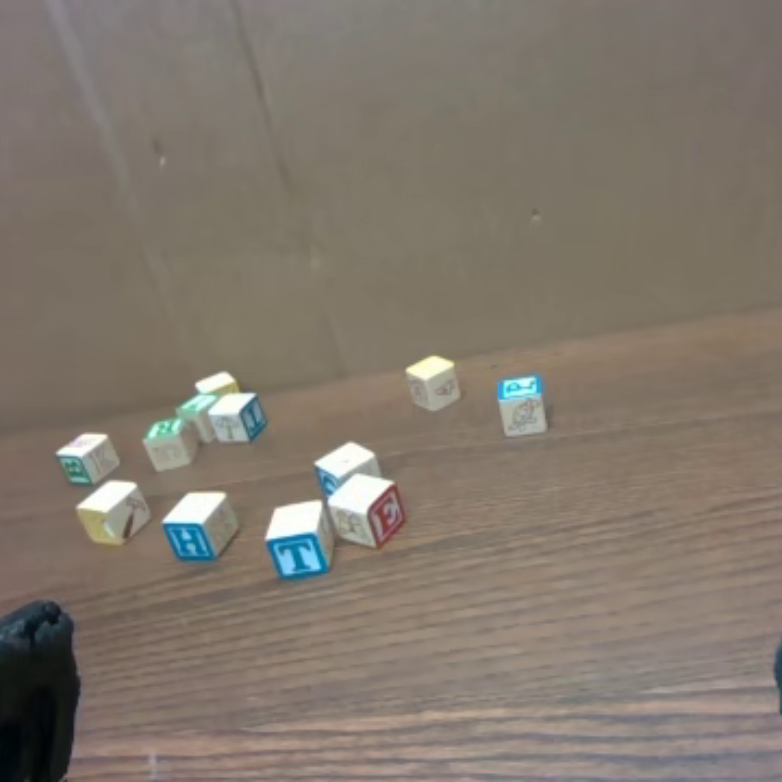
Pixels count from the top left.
Operator: A point one quarter of the way from the blue-faced cube @ 200,522 toward the cream cube @ 433,381 lies on which side of the blue-faced cube @ 200,522, left or right?
Robot: Right.
Operator: In image coordinates where x increases rightward, what sign, negative or positive, does the horizontal displacement from the blue-faced cube @ 200,522 to the cream cube @ 433,381 have?
Robot: Positive.
Operator: If y coordinates were measured upward from the bottom edge of the photo, which of the cream cube @ 433,381 or the blue-faced cube @ 200,522 would have the larger y?
Robot: The cream cube.
Operator: If your eyes travel up the frame, which of the cream cube @ 433,381 or the blue-faced cube @ 200,522 is the final one they meet?
Robot: The cream cube.
